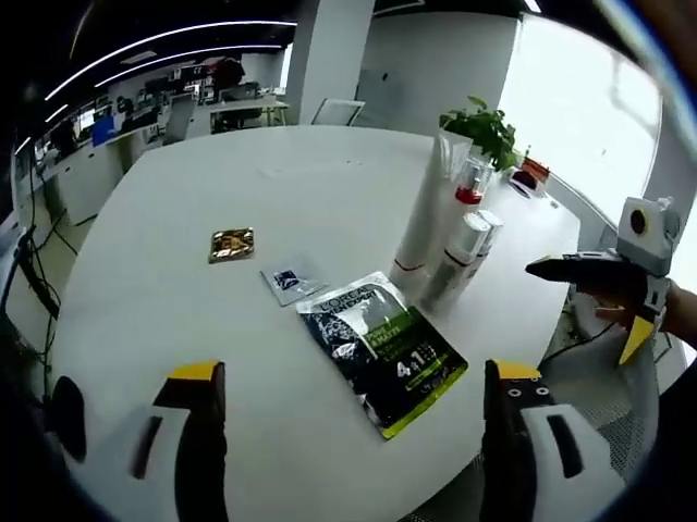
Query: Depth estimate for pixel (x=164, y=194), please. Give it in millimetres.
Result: 363 millimetres.
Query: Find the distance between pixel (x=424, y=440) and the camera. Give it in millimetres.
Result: Somewhere near 149 millimetres.
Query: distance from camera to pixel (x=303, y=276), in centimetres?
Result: Pixel (x=303, y=276) sits about 27.1 centimetres away.
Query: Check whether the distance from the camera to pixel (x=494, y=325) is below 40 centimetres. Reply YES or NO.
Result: YES.
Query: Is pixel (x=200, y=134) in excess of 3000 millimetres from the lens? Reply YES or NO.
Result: NO.
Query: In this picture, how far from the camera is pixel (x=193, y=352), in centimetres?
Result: Depth: 17.1 centimetres.
